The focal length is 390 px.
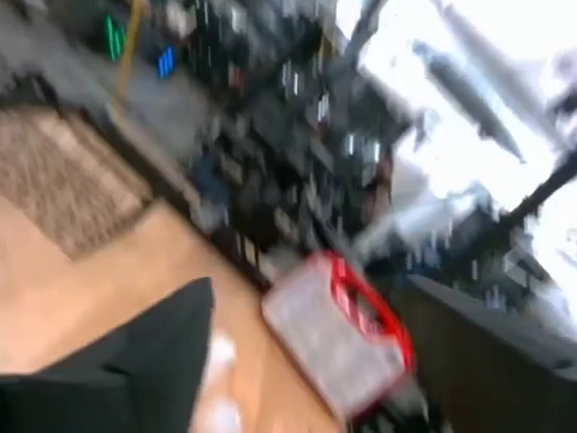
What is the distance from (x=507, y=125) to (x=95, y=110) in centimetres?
378.0

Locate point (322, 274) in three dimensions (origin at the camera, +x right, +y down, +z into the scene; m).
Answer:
(0.058, 0.101, 0.675)

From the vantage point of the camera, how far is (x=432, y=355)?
9.2cm

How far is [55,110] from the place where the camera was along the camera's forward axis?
0.642m

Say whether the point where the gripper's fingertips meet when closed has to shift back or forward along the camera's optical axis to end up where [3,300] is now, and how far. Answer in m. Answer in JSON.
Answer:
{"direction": "forward", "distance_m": 0.204}

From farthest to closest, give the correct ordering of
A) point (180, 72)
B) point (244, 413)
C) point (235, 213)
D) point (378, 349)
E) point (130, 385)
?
point (180, 72) > point (235, 213) > point (378, 349) > point (244, 413) > point (130, 385)

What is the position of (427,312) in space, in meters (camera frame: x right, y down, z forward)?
(0.033, 0.023, 0.093)

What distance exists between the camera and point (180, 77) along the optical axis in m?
5.424

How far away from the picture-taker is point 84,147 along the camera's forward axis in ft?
2.101

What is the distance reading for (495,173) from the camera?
371.6 centimetres

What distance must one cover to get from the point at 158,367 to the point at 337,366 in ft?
2.049

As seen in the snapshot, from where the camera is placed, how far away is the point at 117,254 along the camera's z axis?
49.4cm

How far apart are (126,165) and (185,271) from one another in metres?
0.260

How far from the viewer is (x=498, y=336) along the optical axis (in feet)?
0.230

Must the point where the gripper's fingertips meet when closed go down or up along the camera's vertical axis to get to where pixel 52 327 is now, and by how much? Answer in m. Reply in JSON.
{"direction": "down", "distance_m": 0.078}

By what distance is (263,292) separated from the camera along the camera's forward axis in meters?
0.779

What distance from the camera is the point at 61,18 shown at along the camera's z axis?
4.024m

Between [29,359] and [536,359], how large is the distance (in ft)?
1.143

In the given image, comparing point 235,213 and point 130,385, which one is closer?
point 130,385

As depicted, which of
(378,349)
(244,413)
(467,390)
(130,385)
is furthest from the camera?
(378,349)

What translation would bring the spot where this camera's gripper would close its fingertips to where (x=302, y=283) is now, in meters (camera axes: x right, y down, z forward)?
(0.018, 0.096, 0.573)

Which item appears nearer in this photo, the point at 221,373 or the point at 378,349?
the point at 221,373

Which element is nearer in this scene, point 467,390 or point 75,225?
point 467,390

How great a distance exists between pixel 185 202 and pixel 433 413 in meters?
0.712

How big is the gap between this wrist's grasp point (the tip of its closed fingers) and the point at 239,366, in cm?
46.4

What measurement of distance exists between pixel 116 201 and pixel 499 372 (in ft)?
1.995

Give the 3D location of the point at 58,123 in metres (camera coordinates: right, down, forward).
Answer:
(-0.382, -0.154, 0.627)
